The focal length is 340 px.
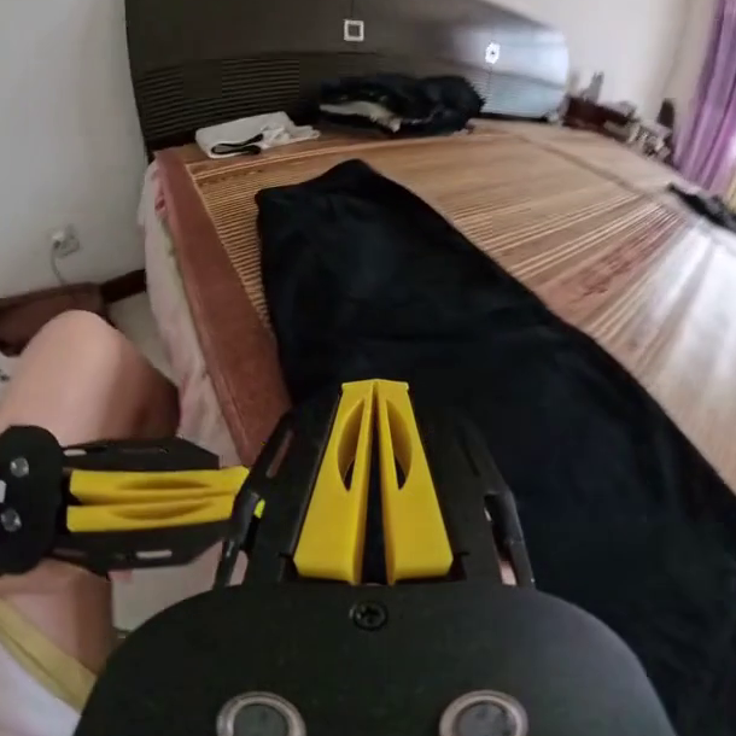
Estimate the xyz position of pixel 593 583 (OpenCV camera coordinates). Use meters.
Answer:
(0.195, 0.193, 0.225)

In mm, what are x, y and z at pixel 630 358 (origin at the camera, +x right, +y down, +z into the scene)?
(382, -8, 407)

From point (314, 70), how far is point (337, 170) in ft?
3.218

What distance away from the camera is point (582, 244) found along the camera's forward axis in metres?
0.611

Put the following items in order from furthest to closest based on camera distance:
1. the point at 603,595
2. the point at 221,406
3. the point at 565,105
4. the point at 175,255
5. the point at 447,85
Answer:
1. the point at 565,105
2. the point at 447,85
3. the point at 175,255
4. the point at 221,406
5. the point at 603,595

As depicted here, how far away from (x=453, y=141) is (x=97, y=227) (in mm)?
1556

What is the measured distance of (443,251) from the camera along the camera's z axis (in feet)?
1.654

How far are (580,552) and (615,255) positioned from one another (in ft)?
2.113

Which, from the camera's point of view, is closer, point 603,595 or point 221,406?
point 603,595

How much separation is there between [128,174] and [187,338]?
128.9cm

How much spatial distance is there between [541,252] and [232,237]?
1.880 ft

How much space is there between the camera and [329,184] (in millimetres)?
615

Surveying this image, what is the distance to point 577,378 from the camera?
368 mm

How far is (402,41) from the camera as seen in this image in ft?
3.785

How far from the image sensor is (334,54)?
1.079 metres

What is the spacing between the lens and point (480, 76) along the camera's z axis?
1.480 m

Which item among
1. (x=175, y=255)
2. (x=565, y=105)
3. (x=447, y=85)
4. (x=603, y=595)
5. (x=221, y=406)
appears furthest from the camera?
(x=565, y=105)

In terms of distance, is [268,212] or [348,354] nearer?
[348,354]

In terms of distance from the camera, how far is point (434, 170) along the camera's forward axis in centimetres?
82.3

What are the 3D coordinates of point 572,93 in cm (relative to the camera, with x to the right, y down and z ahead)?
(174.2, -230.6, 196.9)

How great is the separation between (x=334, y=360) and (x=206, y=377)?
0.503 ft

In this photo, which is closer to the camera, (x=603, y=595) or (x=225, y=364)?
(x=603, y=595)

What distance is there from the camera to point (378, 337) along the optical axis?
0.393 meters
